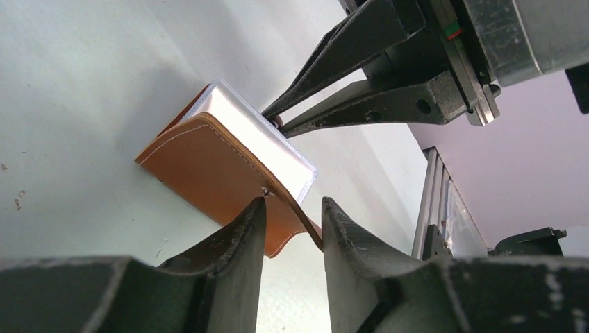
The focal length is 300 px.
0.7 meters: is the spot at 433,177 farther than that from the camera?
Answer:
No.
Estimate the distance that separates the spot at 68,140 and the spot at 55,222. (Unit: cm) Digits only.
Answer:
3.9
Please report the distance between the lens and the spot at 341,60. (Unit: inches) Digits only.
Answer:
5.9
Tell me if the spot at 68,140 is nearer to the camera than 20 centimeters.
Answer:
Yes.
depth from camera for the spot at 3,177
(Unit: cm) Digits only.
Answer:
12.0
